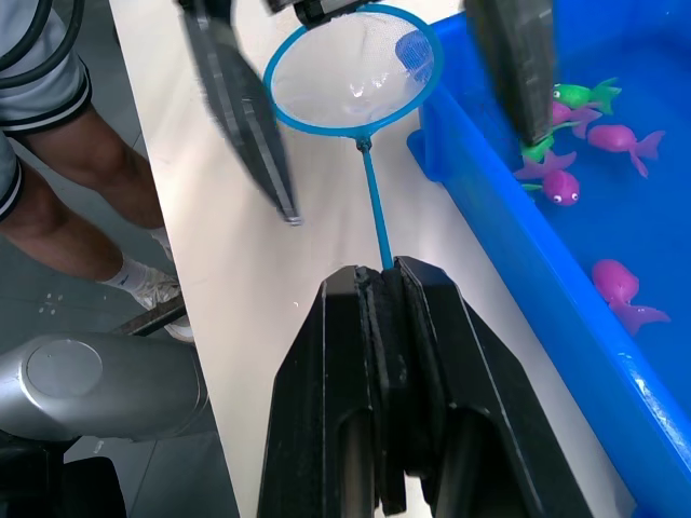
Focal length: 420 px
Relative to the camera, point [451, 285] sits at a depth of 74 millimeters.
Point [39, 132] sits 606 millimeters from the camera.
Between point [49, 120] and point [39, 132], the distance is 26 millimeters.
Measured from the camera, point [564, 427] is 187 millimeters away.
In camera coordinates, point [49, 120] has a depth of 598 millimeters.
The camera sees point [471, 162] at a depth of 189 millimeters.
Seen from the camera, point [72, 468] lies at a depth of 332 millimeters.
